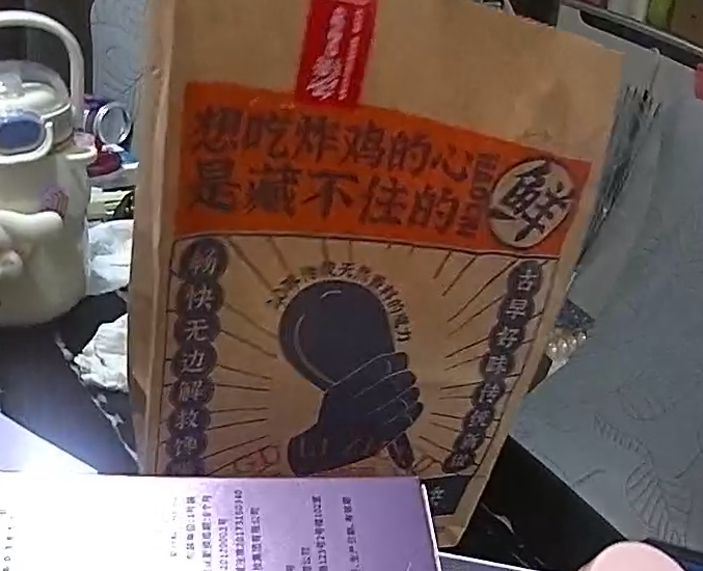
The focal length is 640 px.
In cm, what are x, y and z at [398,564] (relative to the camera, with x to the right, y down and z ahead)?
(1.0, 4.8, 10.5)

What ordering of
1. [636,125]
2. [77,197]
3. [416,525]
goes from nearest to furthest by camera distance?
[416,525] → [77,197] → [636,125]

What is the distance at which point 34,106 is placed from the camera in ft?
0.973

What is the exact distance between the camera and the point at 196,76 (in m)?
0.148

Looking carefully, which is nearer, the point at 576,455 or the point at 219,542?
the point at 219,542

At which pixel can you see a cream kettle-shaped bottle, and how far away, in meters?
[8, 199], 0.291 meters

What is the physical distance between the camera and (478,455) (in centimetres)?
24.4

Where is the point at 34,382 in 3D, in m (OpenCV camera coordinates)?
(-0.169, 0.049, 0.310)

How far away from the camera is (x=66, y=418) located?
11.57 inches

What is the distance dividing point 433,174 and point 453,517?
0.153 meters

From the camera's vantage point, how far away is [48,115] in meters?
0.300

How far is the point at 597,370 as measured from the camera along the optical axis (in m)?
0.727

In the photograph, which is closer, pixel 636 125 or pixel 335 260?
pixel 335 260

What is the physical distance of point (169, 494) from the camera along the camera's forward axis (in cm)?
10.5

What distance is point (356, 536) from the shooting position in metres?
0.107

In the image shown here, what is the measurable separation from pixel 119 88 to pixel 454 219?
1.958ft

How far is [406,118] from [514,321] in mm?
83

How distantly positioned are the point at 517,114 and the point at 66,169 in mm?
244
